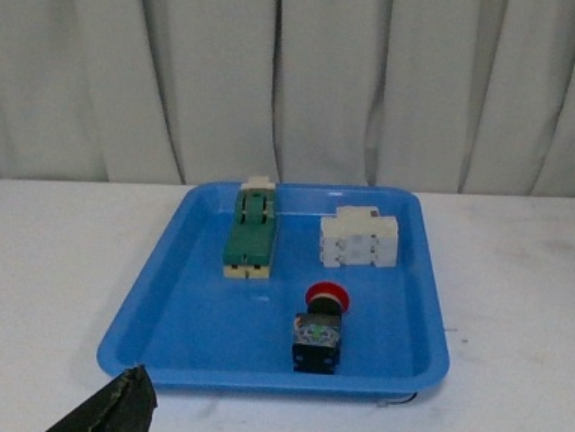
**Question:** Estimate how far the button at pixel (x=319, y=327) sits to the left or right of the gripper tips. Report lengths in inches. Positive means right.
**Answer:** -0.7

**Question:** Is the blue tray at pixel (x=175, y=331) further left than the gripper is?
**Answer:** Yes

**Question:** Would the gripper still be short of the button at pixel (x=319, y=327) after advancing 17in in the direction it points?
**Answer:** No

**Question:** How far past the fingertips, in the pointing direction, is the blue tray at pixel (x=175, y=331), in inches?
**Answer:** 13.1

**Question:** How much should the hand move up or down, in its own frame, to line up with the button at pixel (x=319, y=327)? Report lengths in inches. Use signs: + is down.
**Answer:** 8.5

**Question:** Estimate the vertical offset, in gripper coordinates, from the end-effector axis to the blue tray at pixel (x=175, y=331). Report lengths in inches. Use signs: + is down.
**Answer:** 9.8

